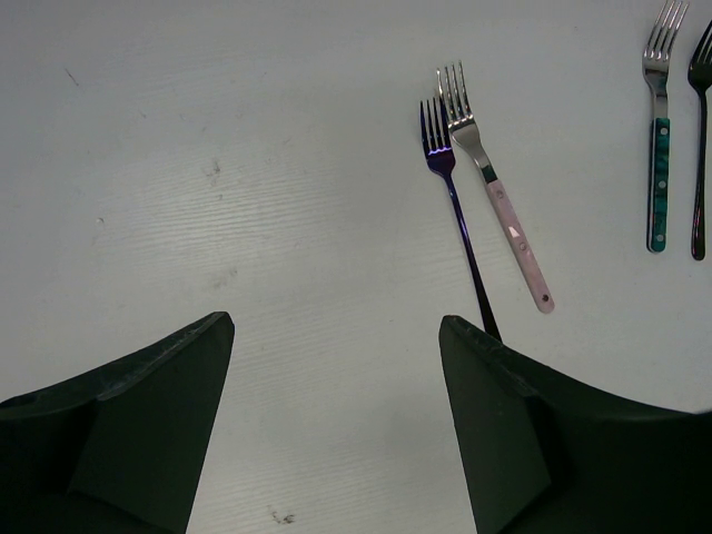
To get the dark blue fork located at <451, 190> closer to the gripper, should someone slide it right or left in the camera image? left
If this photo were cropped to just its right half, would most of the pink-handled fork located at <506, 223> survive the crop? yes
